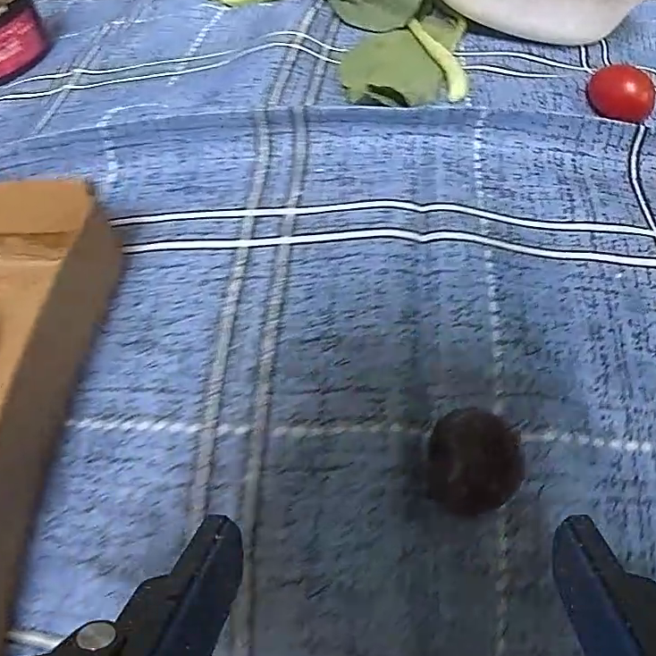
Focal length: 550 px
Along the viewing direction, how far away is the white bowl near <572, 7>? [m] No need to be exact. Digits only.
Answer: 0.22
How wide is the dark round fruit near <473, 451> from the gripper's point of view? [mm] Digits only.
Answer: 25
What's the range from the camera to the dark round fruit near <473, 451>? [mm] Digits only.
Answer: 134
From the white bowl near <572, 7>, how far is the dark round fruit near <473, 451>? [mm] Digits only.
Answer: 232
